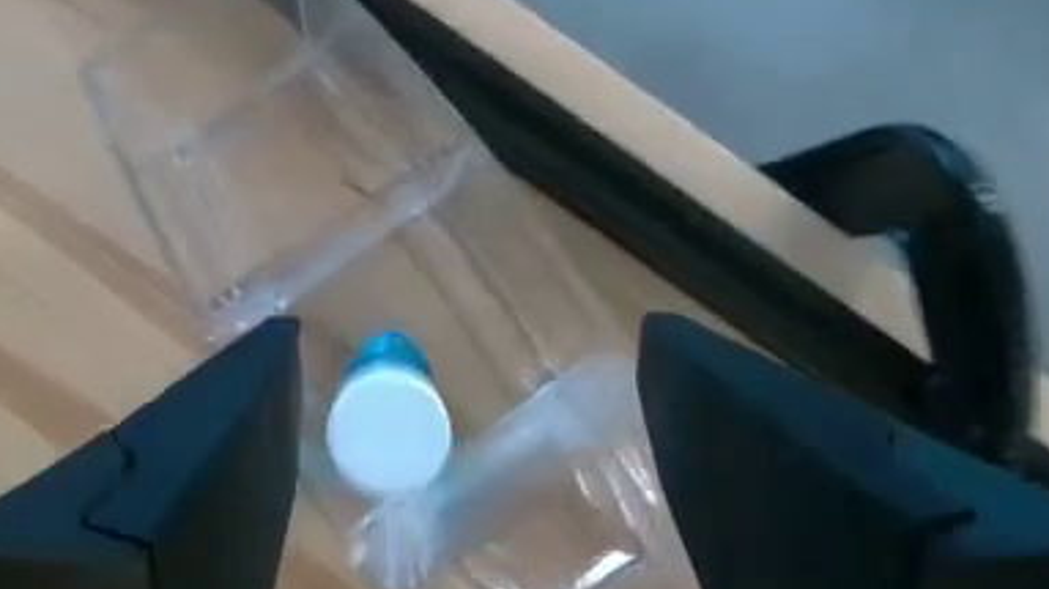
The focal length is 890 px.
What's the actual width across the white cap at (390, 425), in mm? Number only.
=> 22
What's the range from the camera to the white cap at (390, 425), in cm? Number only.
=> 15.8
